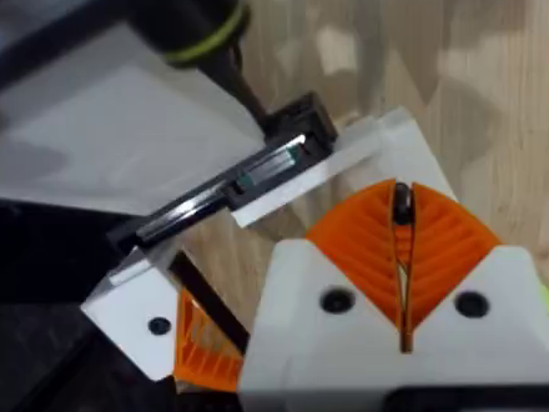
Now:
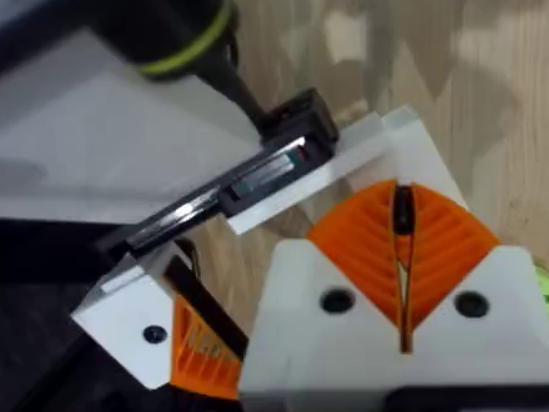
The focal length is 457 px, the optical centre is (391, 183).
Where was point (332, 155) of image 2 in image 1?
[331, 152]
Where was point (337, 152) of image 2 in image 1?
[335, 150]
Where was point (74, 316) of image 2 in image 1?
[83, 308]
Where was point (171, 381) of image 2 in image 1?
[174, 373]
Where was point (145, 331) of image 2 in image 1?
[150, 322]
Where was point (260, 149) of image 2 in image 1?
[263, 146]
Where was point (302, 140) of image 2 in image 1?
[302, 138]
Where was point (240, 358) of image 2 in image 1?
[241, 354]
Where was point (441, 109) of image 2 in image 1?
[431, 117]
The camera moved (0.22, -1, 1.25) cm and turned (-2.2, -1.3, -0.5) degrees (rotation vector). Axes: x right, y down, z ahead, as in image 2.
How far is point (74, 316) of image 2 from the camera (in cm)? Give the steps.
Same point in image 1: (83, 308)
Lens distortion: small
Without the rotation = (83, 308) rotated by (2.2, 1.3, 0.5) degrees = (100, 285)
Shift in y = 285 - 316 = -31 px
Pixels from centre = 285 - 183 = 102 px
Depth = (focal length · move down - pixels from centre · move ahead) / shift = (457 · (-1) - 102 · 1.25) / (-31) = (-457 - 127.5) / (-31) = -584.5 / (-31) = 18.9 cm
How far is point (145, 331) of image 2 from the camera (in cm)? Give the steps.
Same point in image 1: (150, 322)
Lens distortion: small
Without the rotation = (150, 322) rotated by (2.2, 1.3, 0.5) degrees = (164, 300)
Shift in y = 300 - 331 = -31 px
Pixels from centre = 300 - 183 = 117 px
Depth = (focal length · move down - pixels from centre · move ahead) / shift = (457 · (-1) - 117 · 1.25) / (-31) = (-457 - 146.25) / (-31) = -603.25 / (-31) = 19.5 cm
